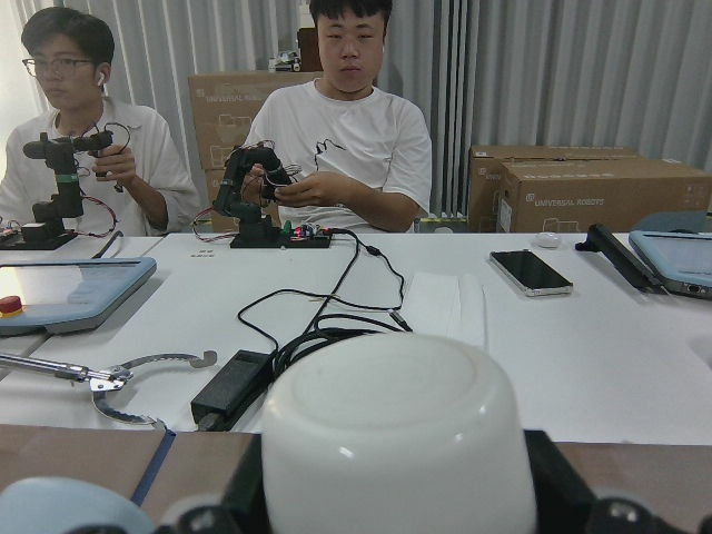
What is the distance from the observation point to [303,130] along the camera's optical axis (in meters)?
1.400

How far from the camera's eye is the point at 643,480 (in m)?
0.379

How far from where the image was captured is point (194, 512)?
115 millimetres

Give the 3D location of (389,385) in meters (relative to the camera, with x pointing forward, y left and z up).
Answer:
(0.126, -0.008, -0.029)

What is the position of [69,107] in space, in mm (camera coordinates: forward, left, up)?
(1302, 729, 403)

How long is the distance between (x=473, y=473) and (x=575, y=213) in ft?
8.468

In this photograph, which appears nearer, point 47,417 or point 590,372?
point 47,417

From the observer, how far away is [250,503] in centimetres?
12.5

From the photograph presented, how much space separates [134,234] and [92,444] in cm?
99.3

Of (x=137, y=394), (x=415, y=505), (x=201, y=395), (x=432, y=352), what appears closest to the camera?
(x=415, y=505)

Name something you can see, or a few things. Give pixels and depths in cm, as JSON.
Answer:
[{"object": "cup", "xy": [395, 446], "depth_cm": 10.7}]

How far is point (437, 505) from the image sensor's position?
10.6 cm

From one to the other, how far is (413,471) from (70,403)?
60.8 cm

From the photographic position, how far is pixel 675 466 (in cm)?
38.9

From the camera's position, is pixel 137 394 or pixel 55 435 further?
pixel 137 394

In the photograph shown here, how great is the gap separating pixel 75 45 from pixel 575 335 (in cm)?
128.4

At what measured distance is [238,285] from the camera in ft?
2.859

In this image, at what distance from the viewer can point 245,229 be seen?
1035 millimetres
